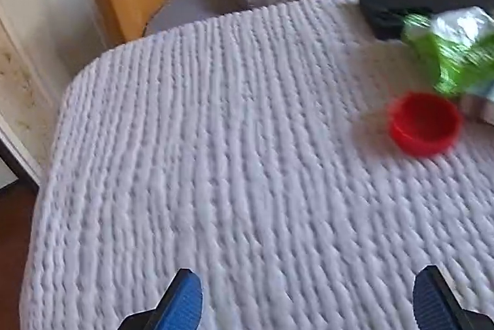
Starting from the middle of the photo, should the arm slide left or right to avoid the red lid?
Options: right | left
left
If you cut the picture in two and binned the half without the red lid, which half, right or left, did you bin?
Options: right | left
left
